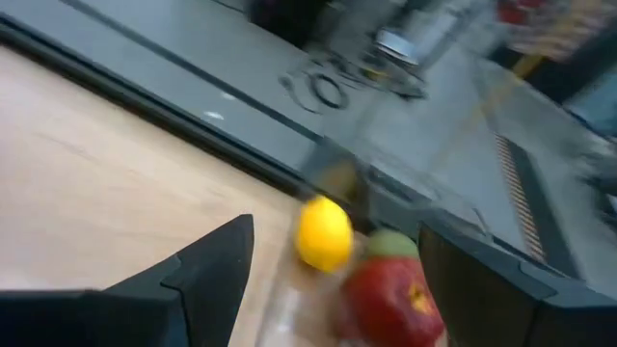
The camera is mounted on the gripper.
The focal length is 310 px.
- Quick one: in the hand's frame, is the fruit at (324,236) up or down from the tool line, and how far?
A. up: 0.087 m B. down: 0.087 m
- B
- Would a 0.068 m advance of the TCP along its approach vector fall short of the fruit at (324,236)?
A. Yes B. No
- A
